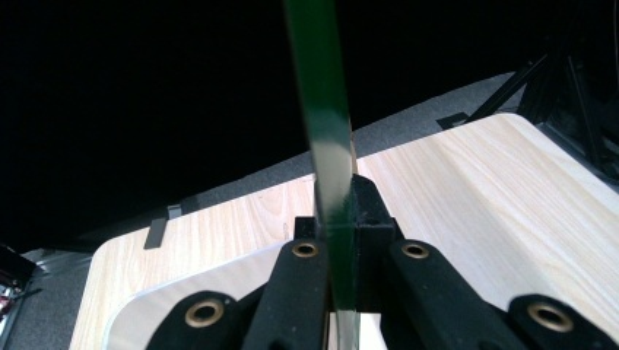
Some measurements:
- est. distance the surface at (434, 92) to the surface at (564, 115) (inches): 21.3
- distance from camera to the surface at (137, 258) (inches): 15.5
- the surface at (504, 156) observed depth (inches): 15.5
